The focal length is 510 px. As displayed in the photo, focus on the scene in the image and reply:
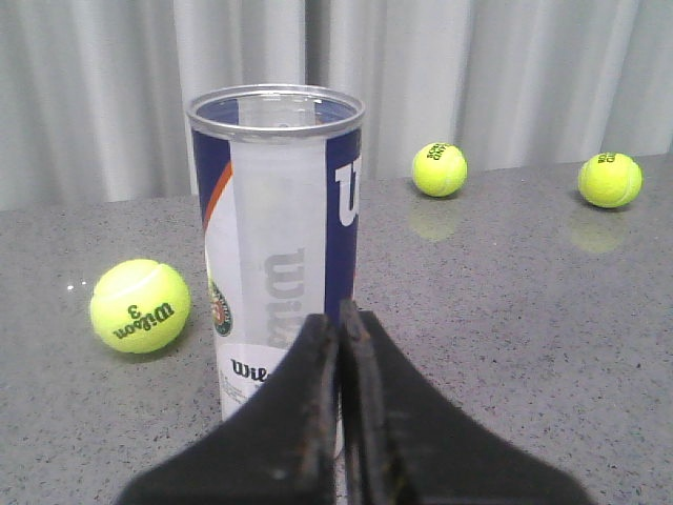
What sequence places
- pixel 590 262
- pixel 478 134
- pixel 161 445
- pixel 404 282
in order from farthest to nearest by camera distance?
pixel 478 134 → pixel 590 262 → pixel 404 282 → pixel 161 445

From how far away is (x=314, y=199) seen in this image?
20.9 centimetres

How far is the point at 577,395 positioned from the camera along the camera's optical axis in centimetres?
35.8

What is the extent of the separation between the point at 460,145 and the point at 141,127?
42.2cm

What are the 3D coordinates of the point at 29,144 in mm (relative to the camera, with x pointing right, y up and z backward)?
(-346, 95, -586)

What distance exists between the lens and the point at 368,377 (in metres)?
0.089

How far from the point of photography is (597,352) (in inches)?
15.58

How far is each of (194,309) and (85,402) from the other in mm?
112

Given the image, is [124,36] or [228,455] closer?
[228,455]

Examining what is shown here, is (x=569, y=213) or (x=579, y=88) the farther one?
(x=579, y=88)

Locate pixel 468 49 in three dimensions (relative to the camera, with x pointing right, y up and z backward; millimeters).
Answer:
(165, 226, -654)

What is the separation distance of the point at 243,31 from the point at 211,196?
44.4 centimetres

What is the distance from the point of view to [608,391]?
0.360 m

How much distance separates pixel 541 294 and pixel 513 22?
39.3cm

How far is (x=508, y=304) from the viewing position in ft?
1.476

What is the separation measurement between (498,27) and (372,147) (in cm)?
22.3

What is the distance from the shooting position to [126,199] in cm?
62.5

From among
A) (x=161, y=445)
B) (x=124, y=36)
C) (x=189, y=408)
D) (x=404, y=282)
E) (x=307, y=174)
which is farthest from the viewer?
(x=124, y=36)

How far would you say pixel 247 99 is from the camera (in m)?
0.251

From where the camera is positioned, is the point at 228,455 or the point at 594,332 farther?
the point at 594,332

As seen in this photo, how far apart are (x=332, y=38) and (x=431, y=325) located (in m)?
0.369

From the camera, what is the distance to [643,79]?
79.0 cm

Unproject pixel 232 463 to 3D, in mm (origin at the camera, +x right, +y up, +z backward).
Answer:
(-12, -28, -61)
